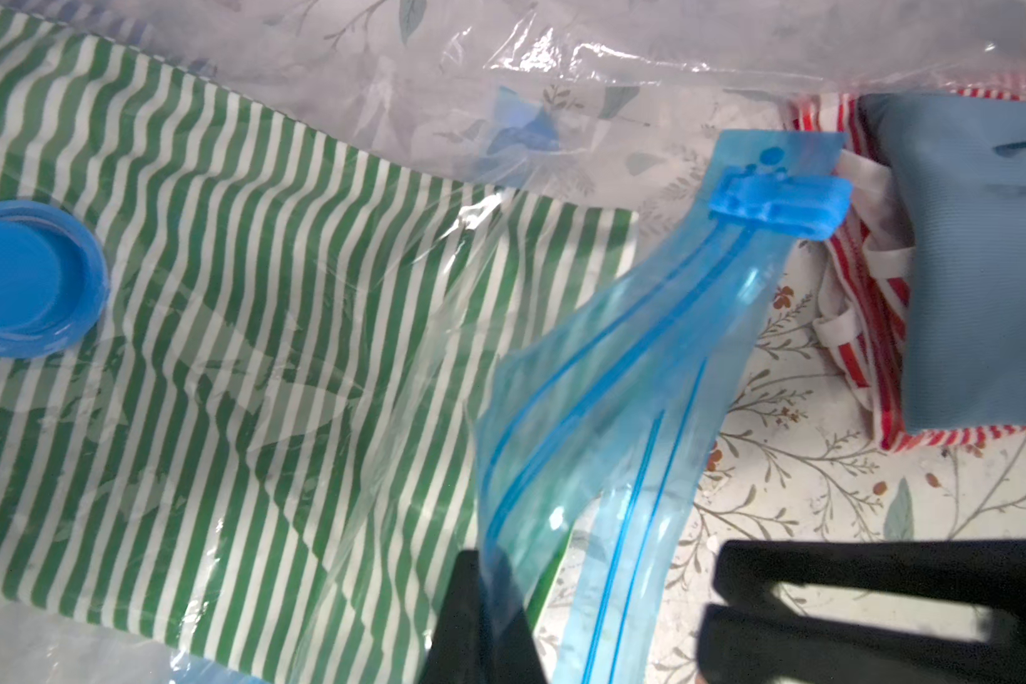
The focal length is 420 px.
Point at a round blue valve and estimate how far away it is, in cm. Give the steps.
Location: (17, 277)
Opposite edges: (13, 201), (25, 359)
Size in pixels = sqrt((25 - 13)^2 + (359 - 201)^2) = 158 px
Physical size ≈ 5.5 cm
Distance from the camera = focal length * physical size / size in pixels = 420 * 5.5 / 158 = 14.6 cm
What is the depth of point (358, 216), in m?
0.197
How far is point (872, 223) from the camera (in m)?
0.215
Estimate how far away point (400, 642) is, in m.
0.176
